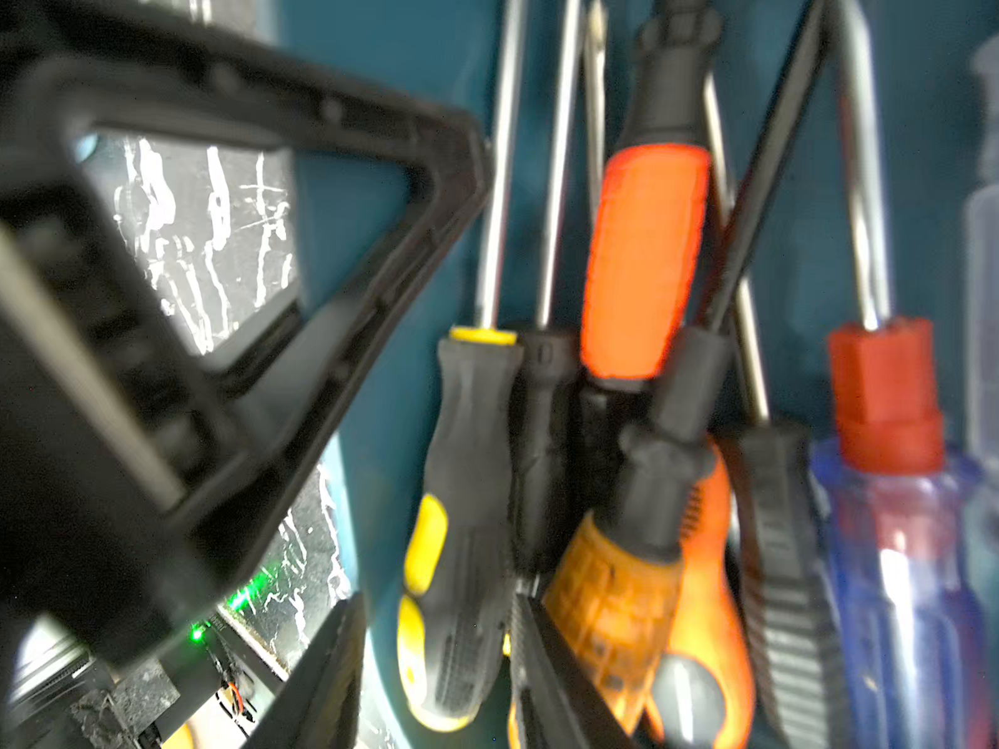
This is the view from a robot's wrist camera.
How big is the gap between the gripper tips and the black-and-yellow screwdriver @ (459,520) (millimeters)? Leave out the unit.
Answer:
26
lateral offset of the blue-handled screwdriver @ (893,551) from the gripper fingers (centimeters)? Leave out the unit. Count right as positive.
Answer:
+7.9
